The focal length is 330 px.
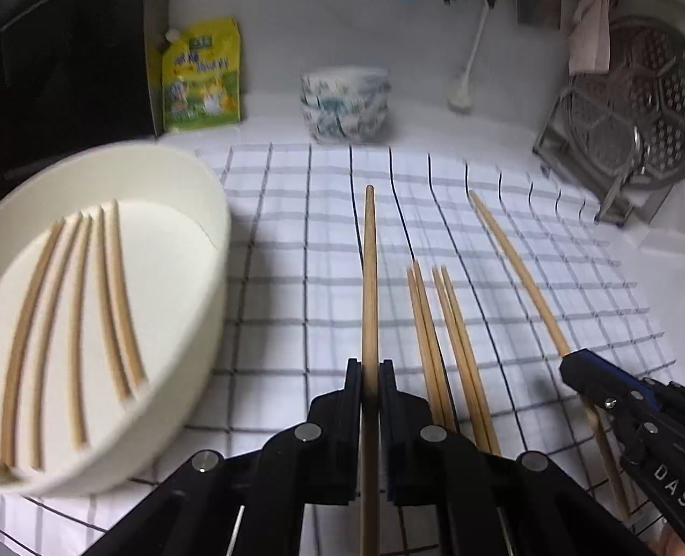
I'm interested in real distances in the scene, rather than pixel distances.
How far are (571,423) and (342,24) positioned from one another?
556 mm

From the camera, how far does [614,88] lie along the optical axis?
0.32 m

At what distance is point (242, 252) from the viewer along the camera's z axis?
271mm

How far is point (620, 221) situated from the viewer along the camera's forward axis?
39.5 cm

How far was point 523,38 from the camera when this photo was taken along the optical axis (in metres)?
0.38

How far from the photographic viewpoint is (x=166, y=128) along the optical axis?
1.411 ft

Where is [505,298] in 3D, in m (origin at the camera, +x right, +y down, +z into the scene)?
(0.144, 0.018, 0.266)

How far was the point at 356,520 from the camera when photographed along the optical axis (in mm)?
143

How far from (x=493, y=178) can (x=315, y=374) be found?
0.33 meters

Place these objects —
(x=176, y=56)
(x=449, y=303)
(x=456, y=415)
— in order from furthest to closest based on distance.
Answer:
(x=176, y=56)
(x=449, y=303)
(x=456, y=415)

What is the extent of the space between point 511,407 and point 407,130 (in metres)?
0.45

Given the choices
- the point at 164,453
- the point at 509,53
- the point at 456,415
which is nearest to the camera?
the point at 164,453

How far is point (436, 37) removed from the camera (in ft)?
1.30

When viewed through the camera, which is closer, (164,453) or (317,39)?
(164,453)

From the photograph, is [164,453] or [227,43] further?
[227,43]

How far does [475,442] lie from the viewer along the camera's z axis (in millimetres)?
179

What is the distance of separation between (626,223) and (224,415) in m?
0.61

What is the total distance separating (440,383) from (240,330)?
140 mm

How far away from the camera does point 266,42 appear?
39.3 centimetres

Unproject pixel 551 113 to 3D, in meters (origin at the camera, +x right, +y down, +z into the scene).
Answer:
(0.378, -0.311, 0.461)

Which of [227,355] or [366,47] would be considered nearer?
[227,355]

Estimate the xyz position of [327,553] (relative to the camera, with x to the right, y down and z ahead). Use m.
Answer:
(-0.012, 0.145, 0.128)

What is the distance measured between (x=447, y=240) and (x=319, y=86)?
0.768 feet
